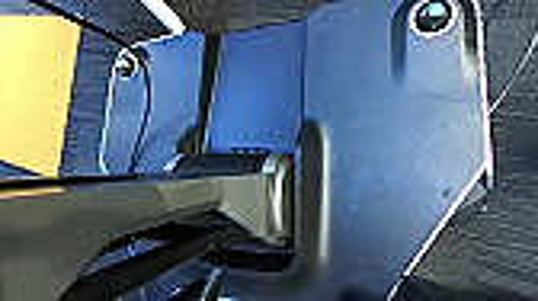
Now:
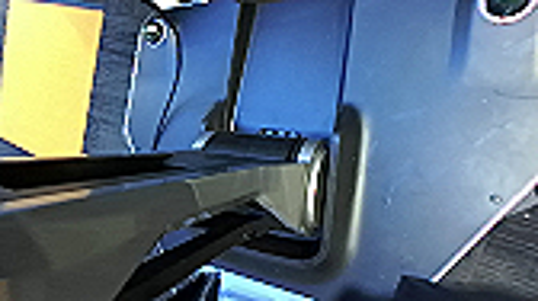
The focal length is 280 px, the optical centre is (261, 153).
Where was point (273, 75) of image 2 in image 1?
[240, 98]
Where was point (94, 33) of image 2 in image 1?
[71, 73]
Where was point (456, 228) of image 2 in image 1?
[416, 225]
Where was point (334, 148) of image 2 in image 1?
[298, 160]
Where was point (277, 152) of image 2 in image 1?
[242, 166]
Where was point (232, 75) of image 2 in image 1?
[200, 101]
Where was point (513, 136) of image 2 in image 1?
[454, 134]
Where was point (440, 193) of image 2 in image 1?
[398, 193]
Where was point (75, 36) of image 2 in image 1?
[52, 77]
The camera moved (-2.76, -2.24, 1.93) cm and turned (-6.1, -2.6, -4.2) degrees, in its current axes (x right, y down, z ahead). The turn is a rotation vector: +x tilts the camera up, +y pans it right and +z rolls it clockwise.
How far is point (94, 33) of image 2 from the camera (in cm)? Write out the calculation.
Same point in image 1: (71, 73)
Lens distortion: small
Corrected for the turn = (71, 73) rotated by (6.1, 2.6, 4.2) degrees = (89, 29)
Disparity in x = 89 − 94 = -5 px, too small to triangulate
Depth ≈ 102.5 cm
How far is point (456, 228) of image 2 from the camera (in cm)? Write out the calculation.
Same point in image 1: (416, 225)
Lens distortion: small
Corrected for the turn = (416, 225) rotated by (6.1, 2.6, 4.2) degrees = (424, 207)
Disparity in x = 424 − 456 = -32 px
Pixels from centre = 424 − 261 = 163 px
Depth = (focal length × move right − pixels from centre × move ahead) ÷ disparity = (280 × (-2.76) − 163 × 1.93) ÷ (-32) = (-772.8 − 314.59) ÷ (-32) = -1087.39 ÷ (-32) = 34.0 cm
